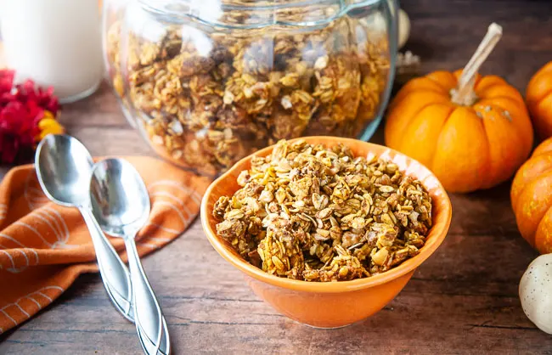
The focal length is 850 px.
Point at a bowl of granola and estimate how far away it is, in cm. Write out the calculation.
Location: (327, 225)
Edge pixels: (203, 225), (447, 225)
Apparent span = 447 - 203 = 244 px
Real span: about 12.5 cm
Distance from the camera = focal length * real span / apparent span = 850 * 12.5 / 244 = 43.5 cm
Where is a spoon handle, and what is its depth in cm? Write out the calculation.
Location: (110, 267)
Edge pixels: (85, 207), (133, 322)
Apparent span = sqrt((133 - 85)^2 + (322 - 207)^2) = 125 px
Real span: about 7.0 cm
Distance from the camera = focal length * real span / apparent span = 850 * 7.0 / 125 = 47.6 cm
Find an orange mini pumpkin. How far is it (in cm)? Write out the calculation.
Location: (463, 124)
Edge pixels: (390, 107), (531, 141)
Apparent span = sqrt((531 - 390)^2 + (141 - 107)^2) = 145 px
Real span: about 9.2 cm
Distance from the camera = focal length * real span / apparent span = 850 * 9.2 / 145 = 53.9 cm
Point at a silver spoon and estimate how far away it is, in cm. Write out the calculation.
Location: (74, 192)
Edge pixels: (48, 136), (133, 321)
Apparent span = sqrt((133 - 48)^2 + (321 - 136)^2) = 204 px
Real span: about 12.6 cm
Distance from the camera = focal length * real span / apparent span = 850 * 12.6 / 204 = 52.5 cm
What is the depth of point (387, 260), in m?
0.417
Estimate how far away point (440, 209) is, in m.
0.444
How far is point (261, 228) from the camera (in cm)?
43.7
